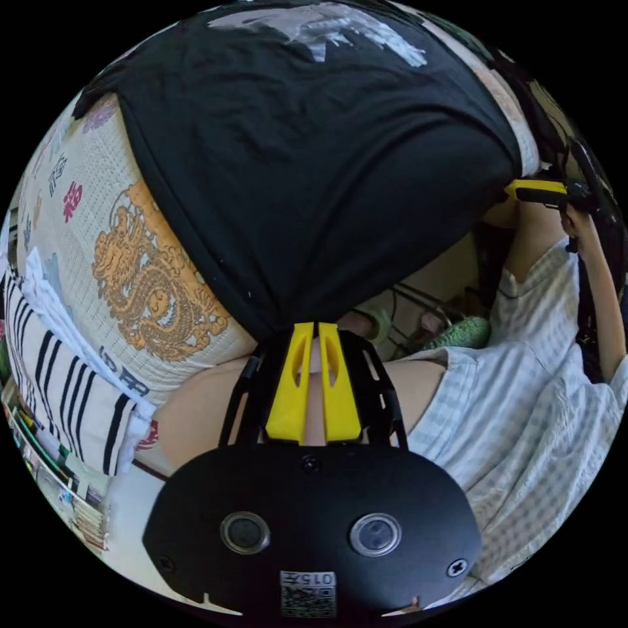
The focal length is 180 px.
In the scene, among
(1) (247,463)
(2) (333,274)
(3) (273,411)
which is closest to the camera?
(1) (247,463)

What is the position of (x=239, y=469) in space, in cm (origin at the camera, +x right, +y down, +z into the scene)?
(-2.4, 4.6, 4.2)

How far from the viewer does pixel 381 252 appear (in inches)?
5.33

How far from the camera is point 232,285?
118 millimetres

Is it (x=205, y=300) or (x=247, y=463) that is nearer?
(x=247, y=463)

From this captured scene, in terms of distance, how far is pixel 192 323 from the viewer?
13.2 centimetres

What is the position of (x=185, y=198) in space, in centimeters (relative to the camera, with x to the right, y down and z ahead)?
(-8.7, -8.0, 8.6)

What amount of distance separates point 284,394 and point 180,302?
116 mm

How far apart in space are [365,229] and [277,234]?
0.064m

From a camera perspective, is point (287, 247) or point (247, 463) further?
point (287, 247)

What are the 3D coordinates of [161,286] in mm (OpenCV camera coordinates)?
(-124, -26, 113)

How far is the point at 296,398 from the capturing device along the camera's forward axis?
0.072 metres

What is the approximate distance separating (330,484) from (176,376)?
0.624ft

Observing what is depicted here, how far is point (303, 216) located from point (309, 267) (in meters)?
0.037

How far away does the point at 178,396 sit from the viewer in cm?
15.4

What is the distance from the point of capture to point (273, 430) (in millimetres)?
60

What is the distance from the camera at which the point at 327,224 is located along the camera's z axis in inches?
4.61

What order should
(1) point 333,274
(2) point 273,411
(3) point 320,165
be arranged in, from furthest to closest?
(1) point 333,274 → (3) point 320,165 → (2) point 273,411

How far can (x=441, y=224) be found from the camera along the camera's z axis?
13.3 cm

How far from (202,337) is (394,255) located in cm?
17.9

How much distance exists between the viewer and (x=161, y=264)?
0.107 m

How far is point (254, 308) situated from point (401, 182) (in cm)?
14.9

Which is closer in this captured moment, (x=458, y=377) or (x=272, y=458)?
(x=272, y=458)
